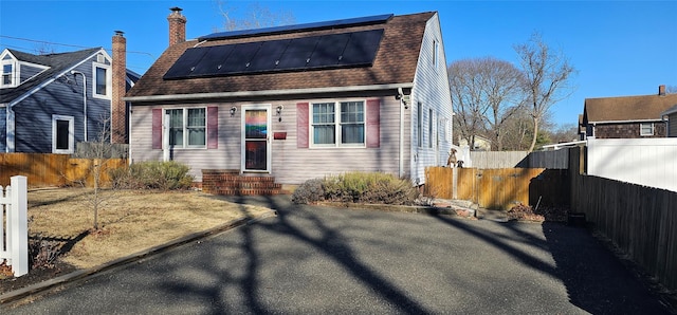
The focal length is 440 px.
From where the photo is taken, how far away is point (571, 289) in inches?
204

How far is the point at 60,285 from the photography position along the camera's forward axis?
16.0ft

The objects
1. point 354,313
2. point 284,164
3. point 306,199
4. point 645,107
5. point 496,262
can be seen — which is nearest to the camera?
point 354,313

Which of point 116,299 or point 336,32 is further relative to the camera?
point 336,32

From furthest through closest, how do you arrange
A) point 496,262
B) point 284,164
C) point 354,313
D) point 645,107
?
point 645,107
point 284,164
point 496,262
point 354,313

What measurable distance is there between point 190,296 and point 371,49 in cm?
1059

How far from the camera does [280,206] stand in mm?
10781

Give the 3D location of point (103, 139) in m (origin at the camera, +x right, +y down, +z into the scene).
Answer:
(-4.42, -0.35, 8.31)

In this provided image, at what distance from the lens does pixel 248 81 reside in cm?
1429

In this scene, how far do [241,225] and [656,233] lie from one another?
645cm

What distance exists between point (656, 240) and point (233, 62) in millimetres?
13089

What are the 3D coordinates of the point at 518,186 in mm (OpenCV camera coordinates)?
(5308, 856, 13016)

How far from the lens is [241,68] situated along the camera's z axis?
1481cm

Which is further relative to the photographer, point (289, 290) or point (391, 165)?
point (391, 165)

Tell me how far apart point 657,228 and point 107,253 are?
280 inches

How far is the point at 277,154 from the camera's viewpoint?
13812 millimetres

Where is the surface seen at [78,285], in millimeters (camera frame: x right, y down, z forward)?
(-2902, 1436, 4941)

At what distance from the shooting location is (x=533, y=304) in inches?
181

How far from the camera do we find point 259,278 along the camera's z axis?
5.33m

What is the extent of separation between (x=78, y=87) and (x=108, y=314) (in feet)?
73.5

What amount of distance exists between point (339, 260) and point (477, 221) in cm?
467

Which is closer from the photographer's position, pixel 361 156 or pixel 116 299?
pixel 116 299

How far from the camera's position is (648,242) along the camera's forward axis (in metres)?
5.68
